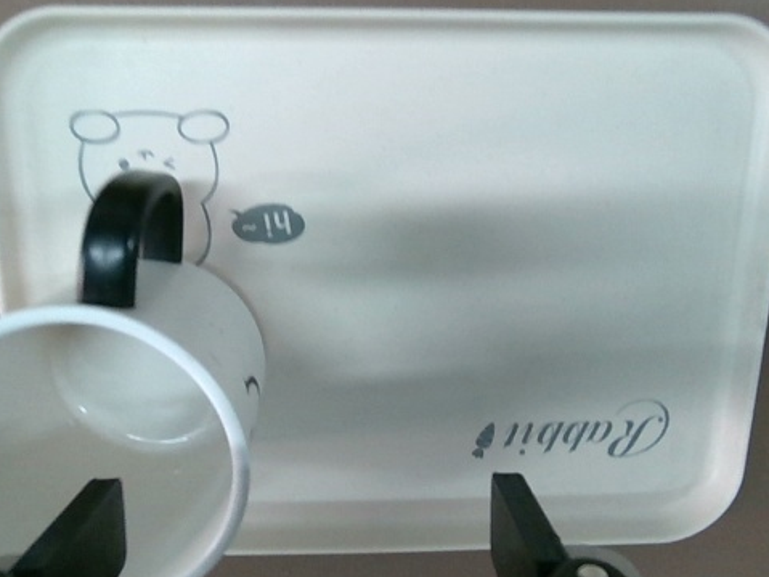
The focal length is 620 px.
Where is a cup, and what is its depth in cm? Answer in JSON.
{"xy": [132, 384], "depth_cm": 25.6}
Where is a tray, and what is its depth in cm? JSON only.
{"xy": [493, 227], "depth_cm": 24.8}
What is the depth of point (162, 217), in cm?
21.9
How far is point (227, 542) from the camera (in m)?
0.179
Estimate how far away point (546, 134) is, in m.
0.241
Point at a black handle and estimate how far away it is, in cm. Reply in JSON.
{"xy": [137, 219], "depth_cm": 17.7}
